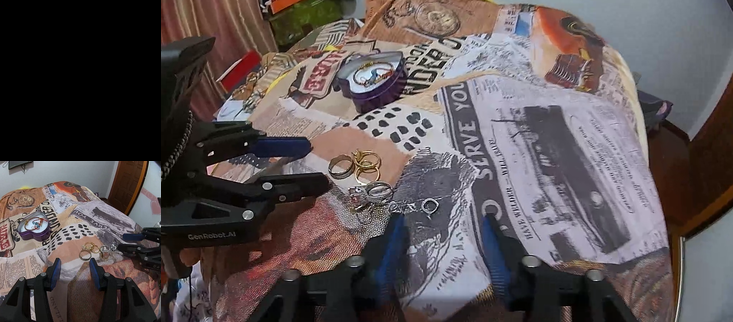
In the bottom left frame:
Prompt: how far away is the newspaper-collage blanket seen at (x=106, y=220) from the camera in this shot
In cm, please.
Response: 23.8 centimetres.

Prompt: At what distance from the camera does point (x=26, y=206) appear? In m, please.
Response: 0.350 metres.

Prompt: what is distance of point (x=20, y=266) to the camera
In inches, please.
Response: 5.1 inches.

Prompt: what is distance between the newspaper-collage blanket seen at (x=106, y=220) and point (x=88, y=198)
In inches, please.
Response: 13.0 inches.

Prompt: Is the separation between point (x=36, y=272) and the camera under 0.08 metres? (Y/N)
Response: N.

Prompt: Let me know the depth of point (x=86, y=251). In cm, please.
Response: 14.1 centimetres.

